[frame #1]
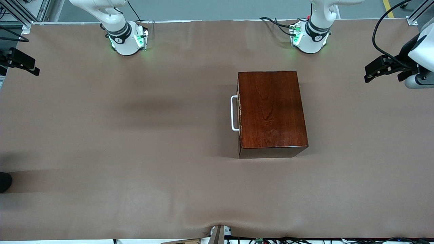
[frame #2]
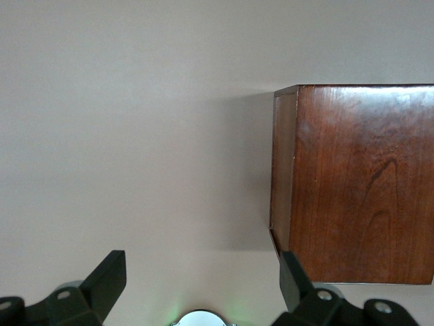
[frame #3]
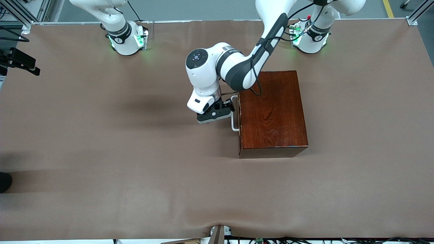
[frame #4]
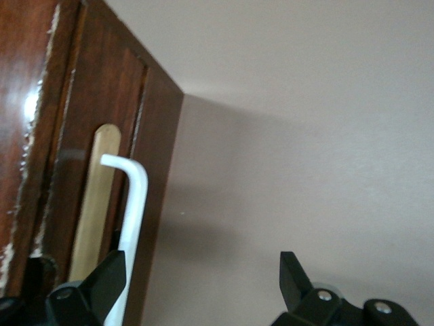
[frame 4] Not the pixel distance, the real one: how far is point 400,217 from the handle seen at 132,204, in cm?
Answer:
28.5 cm
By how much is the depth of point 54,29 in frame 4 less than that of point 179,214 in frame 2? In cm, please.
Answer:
55.3 cm
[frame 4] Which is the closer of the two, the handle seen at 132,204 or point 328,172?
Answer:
the handle seen at 132,204
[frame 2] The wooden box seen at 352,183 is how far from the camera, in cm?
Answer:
42.8 cm
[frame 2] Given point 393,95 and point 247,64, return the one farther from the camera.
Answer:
point 247,64
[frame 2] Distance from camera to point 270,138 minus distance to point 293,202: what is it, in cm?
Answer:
18.9 cm
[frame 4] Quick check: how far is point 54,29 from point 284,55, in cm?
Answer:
25.6 cm
